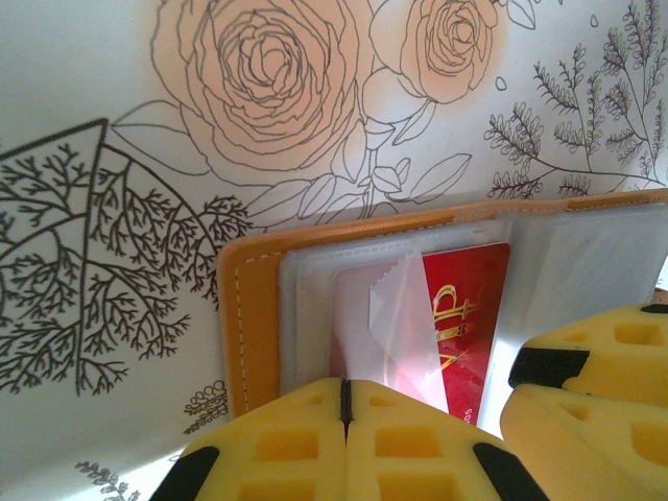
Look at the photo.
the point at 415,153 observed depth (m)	0.09
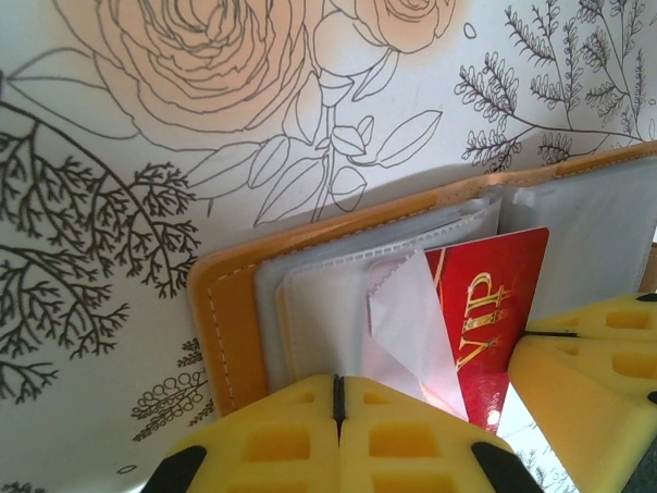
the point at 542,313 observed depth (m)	0.12
